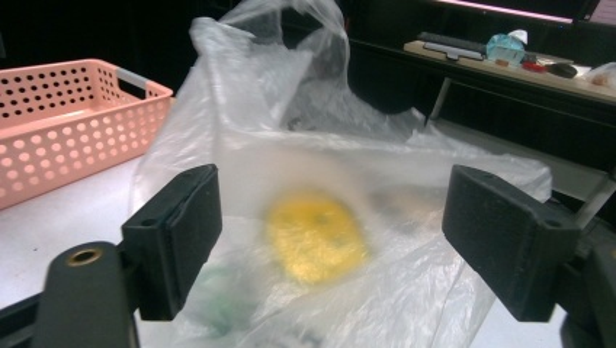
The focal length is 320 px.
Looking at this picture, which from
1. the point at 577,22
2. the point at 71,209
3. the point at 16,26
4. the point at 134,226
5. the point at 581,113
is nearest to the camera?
the point at 134,226

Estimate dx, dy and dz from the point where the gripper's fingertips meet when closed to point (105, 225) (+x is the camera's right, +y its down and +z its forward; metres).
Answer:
(-0.225, 0.049, 0.223)

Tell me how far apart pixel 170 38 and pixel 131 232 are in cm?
160.1

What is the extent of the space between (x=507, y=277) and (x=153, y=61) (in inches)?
63.32

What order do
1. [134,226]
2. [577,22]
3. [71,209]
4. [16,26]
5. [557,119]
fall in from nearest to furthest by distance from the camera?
[134,226] < [71,209] < [16,26] < [577,22] < [557,119]

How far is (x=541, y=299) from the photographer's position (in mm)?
69

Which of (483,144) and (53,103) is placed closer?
(53,103)

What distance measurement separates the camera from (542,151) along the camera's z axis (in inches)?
55.63

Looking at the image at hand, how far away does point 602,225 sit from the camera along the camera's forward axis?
1.563m

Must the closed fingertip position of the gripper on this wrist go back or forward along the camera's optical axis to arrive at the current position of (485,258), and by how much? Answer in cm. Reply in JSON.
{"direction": "back", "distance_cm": 3.0}

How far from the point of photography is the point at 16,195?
33.8 centimetres

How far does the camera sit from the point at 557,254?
6.6 centimetres

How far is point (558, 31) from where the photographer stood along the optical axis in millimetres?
1190

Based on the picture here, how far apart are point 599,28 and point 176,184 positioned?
1.560 meters

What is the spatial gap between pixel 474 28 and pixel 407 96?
1.370 feet

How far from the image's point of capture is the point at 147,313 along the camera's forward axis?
0.070 meters

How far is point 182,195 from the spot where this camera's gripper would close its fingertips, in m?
0.052

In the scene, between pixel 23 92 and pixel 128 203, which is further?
pixel 23 92

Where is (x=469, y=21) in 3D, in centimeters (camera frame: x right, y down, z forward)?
(71.1, -67.0, 137.1)

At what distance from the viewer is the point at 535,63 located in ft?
3.546

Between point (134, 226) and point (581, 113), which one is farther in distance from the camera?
point (581, 113)

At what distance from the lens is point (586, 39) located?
3.780 ft

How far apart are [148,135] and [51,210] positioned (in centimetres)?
15.1

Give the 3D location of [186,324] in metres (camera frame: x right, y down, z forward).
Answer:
(-0.094, 0.118, 0.246)

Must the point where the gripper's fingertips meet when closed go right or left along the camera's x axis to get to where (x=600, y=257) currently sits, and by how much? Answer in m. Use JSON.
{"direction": "right", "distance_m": 0.047}

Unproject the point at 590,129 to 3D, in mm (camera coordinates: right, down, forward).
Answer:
(1169, -182, 1295)

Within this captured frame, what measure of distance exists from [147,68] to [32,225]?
49.92 inches
